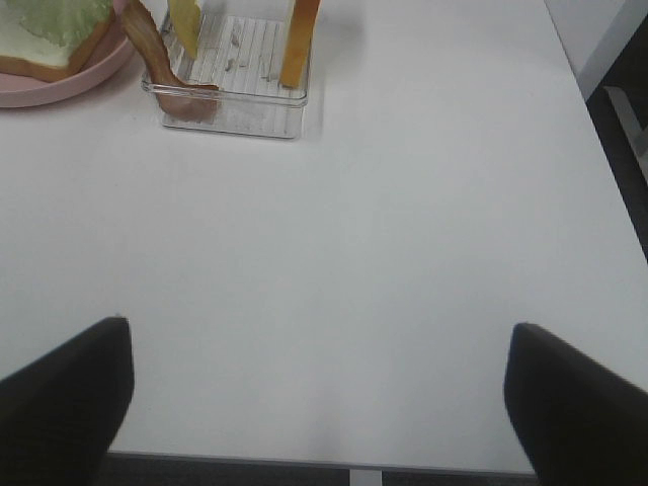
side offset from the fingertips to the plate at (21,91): Left 23.6 cm.
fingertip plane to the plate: 32.5 cm.
